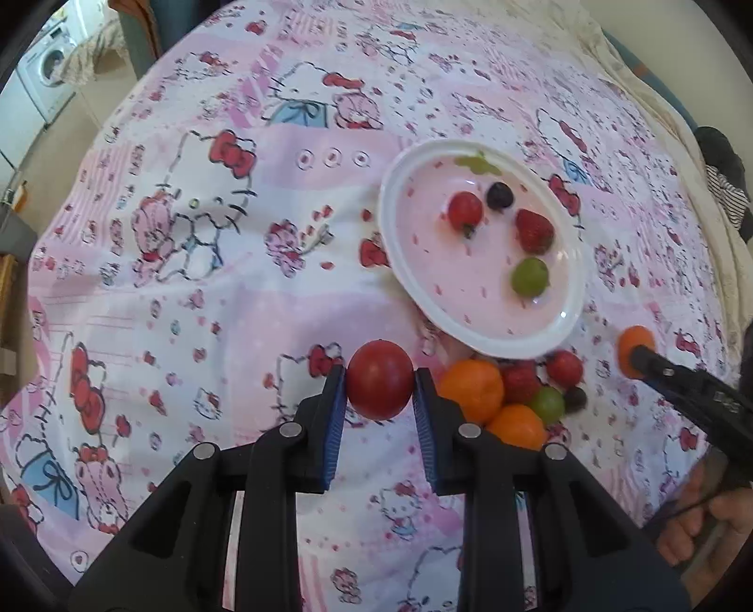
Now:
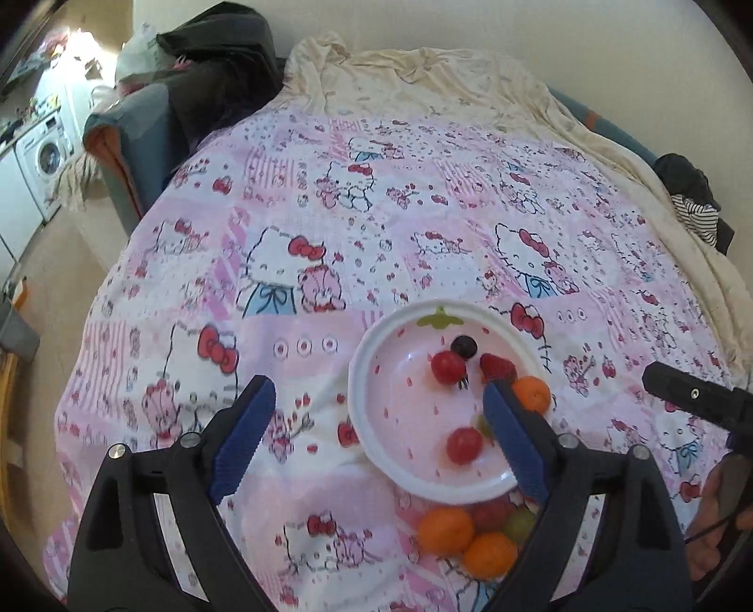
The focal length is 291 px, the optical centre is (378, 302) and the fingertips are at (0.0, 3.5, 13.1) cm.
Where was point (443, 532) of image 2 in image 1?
[470, 388]
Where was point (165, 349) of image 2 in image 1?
[171, 158]
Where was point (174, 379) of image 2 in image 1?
[175, 189]
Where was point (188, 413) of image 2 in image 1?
[183, 223]
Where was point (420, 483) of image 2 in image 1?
[450, 321]
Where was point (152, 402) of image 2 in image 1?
[144, 215]
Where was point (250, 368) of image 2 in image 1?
[266, 172]
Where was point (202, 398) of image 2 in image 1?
[204, 203]
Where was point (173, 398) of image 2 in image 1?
[169, 207]
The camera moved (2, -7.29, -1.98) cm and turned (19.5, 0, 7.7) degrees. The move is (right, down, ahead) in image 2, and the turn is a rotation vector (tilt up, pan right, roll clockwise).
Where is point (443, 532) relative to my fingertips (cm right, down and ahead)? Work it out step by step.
Match in image 1: (470, 388)
Lens distortion: too large to triangulate
Depth ≈ 15.9 cm
Right of the camera ≈ 4.7 cm
Down from the camera ≈ 16.9 cm
From the fingertips = (right, down, depth) − fingertips = (4.7, 16.9, 15.9) − (0.0, 3.5, 13.1) = (4.7, 13.4, 2.8) cm
Would closing now pinch that exact spot? no
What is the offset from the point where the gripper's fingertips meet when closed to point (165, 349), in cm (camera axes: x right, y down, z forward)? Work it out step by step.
Match in image 1: (171, 158)
Lens distortion: too large to triangulate
Depth ≈ 21.2 cm
Right of the camera ≈ -19.6 cm
Down from the camera ≈ 4.4 cm
From the fingertips = (right, down, depth) − fingertips = (-19.6, 4.4, 21.2) − (0.0, 3.5, 13.1) = (-19.6, 0.9, 8.1) cm
Would closing now pinch that exact spot? no
